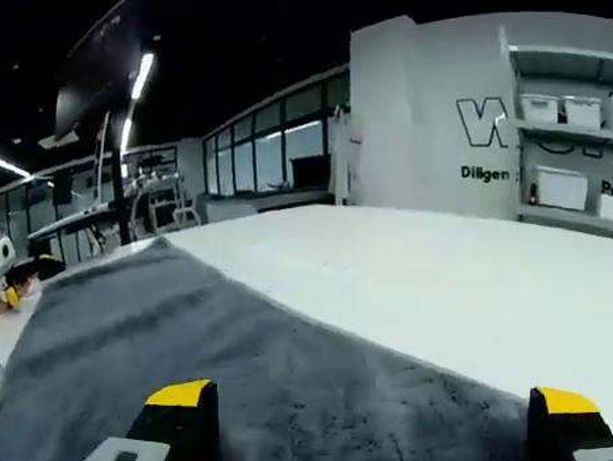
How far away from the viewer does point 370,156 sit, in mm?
2685 mm
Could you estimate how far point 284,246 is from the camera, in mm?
474 mm
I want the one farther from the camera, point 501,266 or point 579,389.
Point 501,266
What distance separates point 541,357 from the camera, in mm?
114 mm
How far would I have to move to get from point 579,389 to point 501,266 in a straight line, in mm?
232 mm
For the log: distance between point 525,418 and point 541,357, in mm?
65 mm
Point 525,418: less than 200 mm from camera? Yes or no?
Yes
